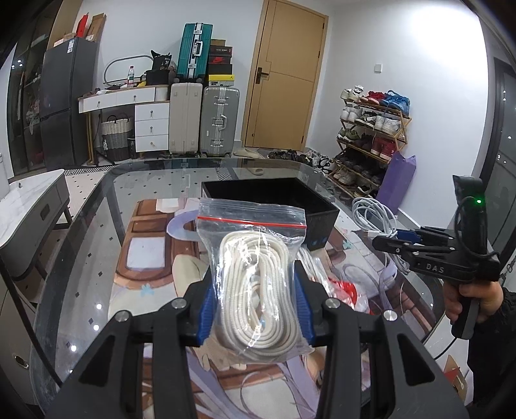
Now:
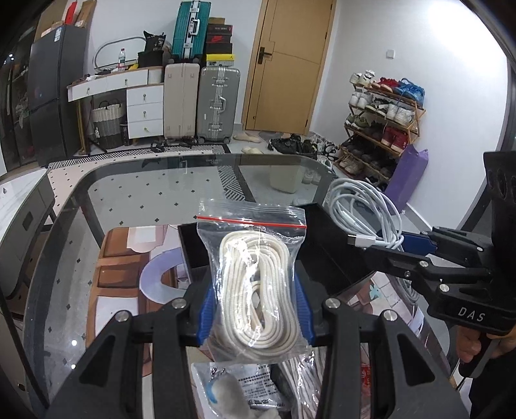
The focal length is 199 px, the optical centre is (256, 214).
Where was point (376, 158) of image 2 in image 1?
[367, 167]
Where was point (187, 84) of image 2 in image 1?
[191, 102]
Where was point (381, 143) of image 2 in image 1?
[371, 153]
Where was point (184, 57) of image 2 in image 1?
[189, 76]
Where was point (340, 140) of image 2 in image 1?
[334, 153]
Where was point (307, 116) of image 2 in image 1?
[302, 132]
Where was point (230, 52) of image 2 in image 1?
[230, 72]
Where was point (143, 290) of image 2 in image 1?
[170, 233]
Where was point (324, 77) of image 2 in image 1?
[318, 95]
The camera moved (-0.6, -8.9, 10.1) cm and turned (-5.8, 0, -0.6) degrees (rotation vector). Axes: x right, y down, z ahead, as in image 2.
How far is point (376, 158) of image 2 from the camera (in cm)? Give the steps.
Match in image 1: (367, 167)
Lens distortion: too large to triangulate
Depth by eye ≈ 138.7 cm
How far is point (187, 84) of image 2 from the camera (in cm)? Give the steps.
Match in image 1: (191, 102)
Lens distortion: too large to triangulate
Depth by eye ≈ 133.3 cm
